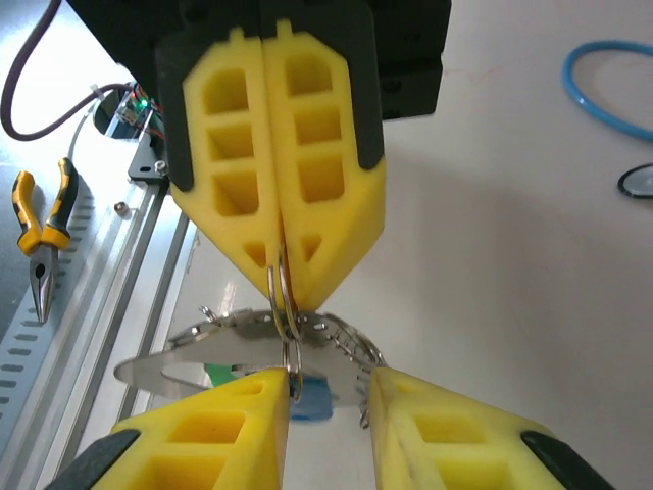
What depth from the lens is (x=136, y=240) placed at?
13.33 inches

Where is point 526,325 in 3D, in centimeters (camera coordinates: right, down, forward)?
(14.4, 5.7, 28.3)

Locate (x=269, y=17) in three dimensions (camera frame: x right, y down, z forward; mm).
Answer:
(-13, -54, 95)

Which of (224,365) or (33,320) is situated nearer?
(224,365)

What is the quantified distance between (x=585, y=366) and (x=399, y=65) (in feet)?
0.804

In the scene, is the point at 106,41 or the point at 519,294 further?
the point at 519,294

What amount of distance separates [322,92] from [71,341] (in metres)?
0.296

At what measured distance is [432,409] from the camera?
7.1cm

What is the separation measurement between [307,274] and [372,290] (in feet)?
0.720

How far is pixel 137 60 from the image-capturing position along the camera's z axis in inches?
4.63

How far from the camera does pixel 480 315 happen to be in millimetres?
288

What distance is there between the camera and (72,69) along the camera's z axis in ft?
1.514

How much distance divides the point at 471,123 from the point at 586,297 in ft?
0.610

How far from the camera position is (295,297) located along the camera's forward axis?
91 mm

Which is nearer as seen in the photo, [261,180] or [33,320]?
[261,180]

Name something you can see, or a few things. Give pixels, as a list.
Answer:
- keyring [294, 325]
- blue key [311, 400]

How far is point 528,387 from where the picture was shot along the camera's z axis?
0.263 m

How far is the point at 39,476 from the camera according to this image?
10.04 inches
